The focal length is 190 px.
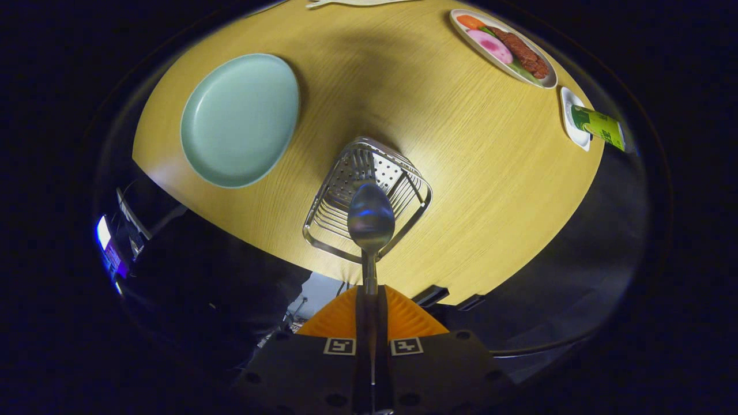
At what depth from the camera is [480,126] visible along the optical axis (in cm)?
18.1

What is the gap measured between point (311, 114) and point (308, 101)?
0.072 feet

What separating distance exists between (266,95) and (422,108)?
0.203m

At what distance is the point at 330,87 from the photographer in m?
0.167

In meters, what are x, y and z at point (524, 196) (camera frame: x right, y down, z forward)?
(0.250, -0.026, 0.231)

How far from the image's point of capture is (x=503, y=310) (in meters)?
0.390

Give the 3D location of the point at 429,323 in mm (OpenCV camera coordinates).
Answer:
(31, 73, 83)

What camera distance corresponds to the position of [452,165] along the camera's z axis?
0.702ft

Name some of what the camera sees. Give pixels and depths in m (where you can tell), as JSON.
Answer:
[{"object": "round wooden table", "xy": [461, 173], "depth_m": 0.218}, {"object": "pale green plate", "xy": [239, 120], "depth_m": 0.182}, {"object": "green can", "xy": [597, 127]}, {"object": "wire cutlery holder", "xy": [403, 173]}, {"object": "metal spoon", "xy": [371, 222]}]

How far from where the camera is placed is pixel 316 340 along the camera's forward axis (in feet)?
0.199

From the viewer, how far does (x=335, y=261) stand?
0.293 meters

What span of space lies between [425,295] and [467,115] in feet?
1.235

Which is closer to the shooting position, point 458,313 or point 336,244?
point 336,244

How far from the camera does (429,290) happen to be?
0.343 m

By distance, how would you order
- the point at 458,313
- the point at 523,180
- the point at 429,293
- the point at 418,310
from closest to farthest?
the point at 418,310 → the point at 523,180 → the point at 429,293 → the point at 458,313

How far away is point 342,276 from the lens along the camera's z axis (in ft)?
1.021

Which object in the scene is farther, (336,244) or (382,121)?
(336,244)
